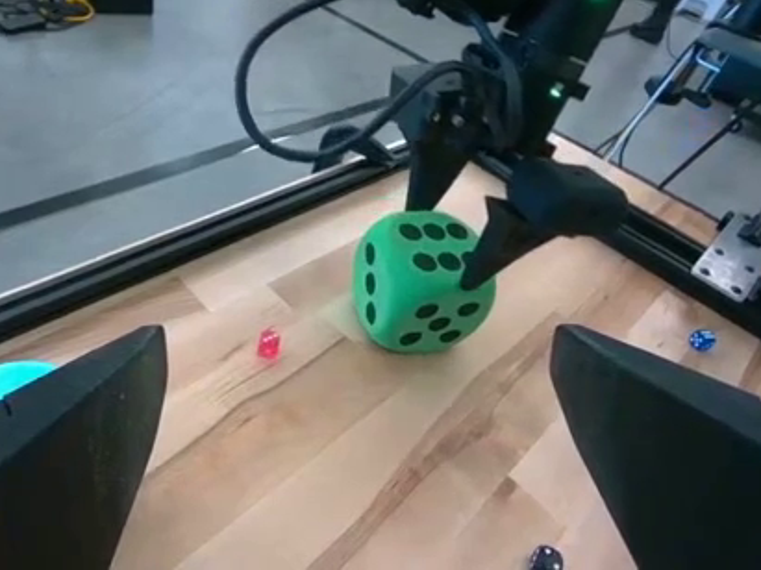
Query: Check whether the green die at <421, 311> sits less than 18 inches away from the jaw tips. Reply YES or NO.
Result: YES
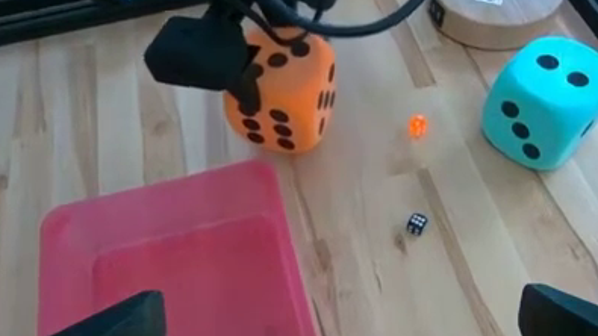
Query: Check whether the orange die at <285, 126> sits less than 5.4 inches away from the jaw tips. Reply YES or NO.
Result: NO
